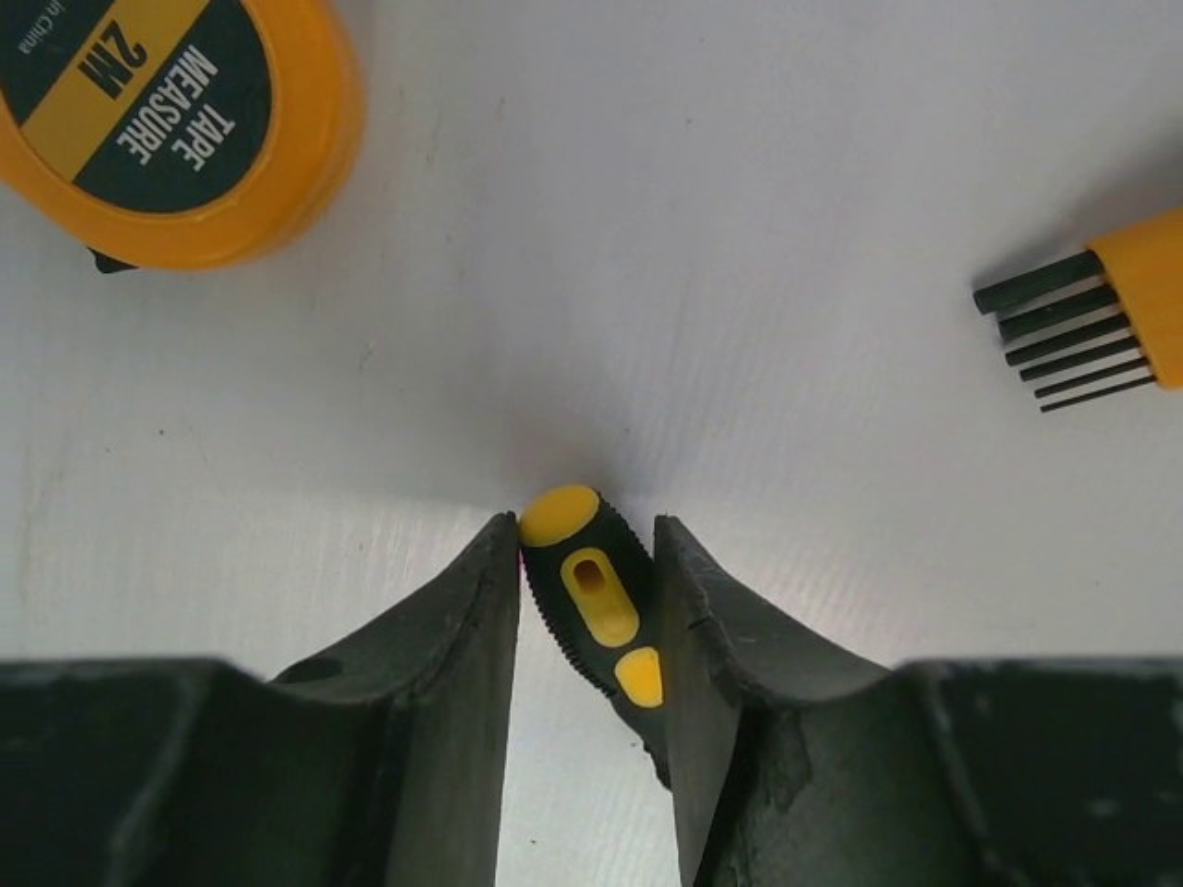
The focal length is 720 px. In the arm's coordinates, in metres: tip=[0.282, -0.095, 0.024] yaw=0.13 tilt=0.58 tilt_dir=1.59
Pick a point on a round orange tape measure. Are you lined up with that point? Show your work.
Round orange tape measure: pixel (167, 109)
Spot straight below the gripper: (586, 534)
Offset right in the picture ≈ -0.065 m
Offset up in the picture ≈ 0.079 m
Picture right, in the arm's axes = (cos(yaw), sin(yaw)) = (cos(0.13), sin(0.13)) = (0.992, 0.130)
Picture up, in the arm's axes = (-sin(yaw), cos(yaw)) = (-0.130, 0.992)
Move = offset right · picture right + offset up · picture up = -0.065 · (0.992, 0.130) + 0.079 · (-0.130, 0.992) = (-0.075, 0.070) m
New position = tip + move = (0.282, -0.095) + (-0.075, 0.070) = (0.207, -0.025) m
Length of the move = √((-0.075)² + 0.070²) = 0.103 m
Lined up (within 0.02 m)? 0.103 ≥ 0.02, so no
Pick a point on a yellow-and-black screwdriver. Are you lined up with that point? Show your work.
Yellow-and-black screwdriver: pixel (592, 590)
Spot straight below the gripper: (586, 534)
Offset right in the picture ≈ 0.001 m
Offset up in the picture ≈ -0.008 m
Picture right, in the arm's axes = (cos(yaw), sin(yaw)) = (cos(0.13), sin(0.13)) = (0.992, 0.130)
Picture up, in the arm's axes = (-sin(yaw), cos(yaw)) = (-0.130, 0.992)
Move = offset right · picture right + offset up · picture up = 0.001 · (0.992, 0.130) + (-0.008) · (-0.130, 0.992) = (0.002, -0.008) m
New position = tip + move = (0.282, -0.095) + (0.002, -0.008) = (0.284, -0.103) m
Length of the move = √(0.002² + (-0.008)²) = 0.008 m
Lined up (within 0.02 m)? 0.008 < 0.02, so yes
